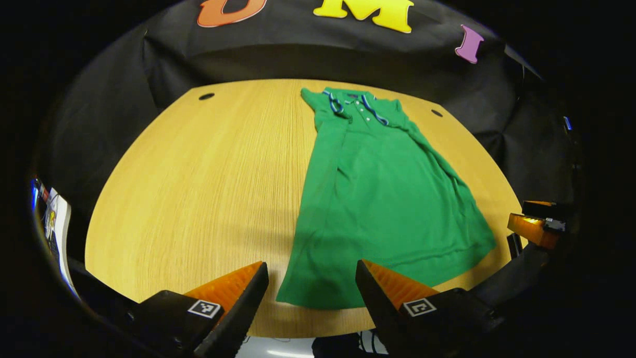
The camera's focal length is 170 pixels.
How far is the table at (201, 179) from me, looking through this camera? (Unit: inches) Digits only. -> 8.1
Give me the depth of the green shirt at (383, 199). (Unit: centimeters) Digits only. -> 22.6
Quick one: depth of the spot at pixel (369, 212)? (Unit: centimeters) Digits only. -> 21.0
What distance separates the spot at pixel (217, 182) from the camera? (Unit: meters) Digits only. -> 0.207
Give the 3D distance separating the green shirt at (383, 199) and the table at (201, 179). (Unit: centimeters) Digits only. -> 27.2
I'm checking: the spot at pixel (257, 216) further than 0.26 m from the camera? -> No
